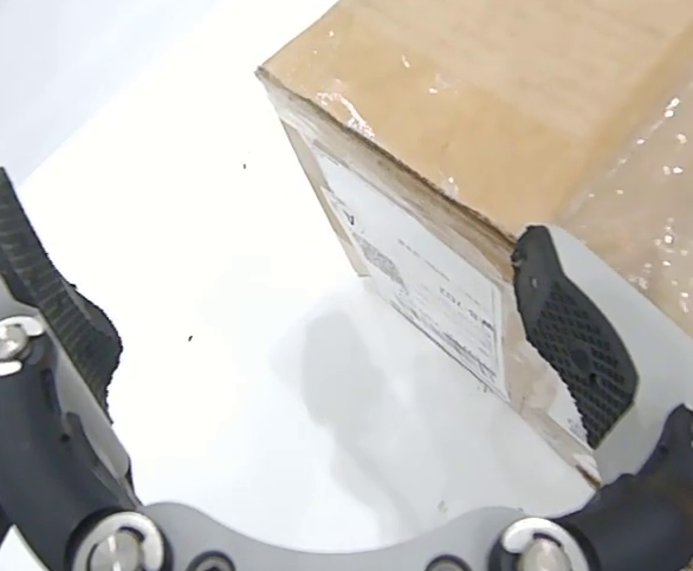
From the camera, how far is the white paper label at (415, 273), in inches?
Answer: About 6.9 inches
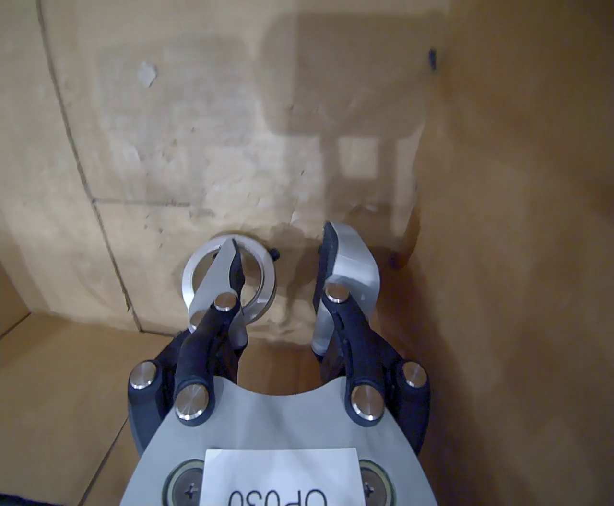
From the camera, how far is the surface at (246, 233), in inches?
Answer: About 19.7 inches
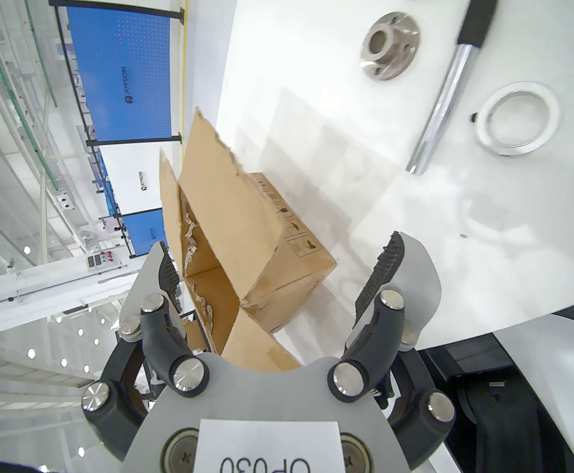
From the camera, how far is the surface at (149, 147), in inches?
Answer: About 116.3 inches
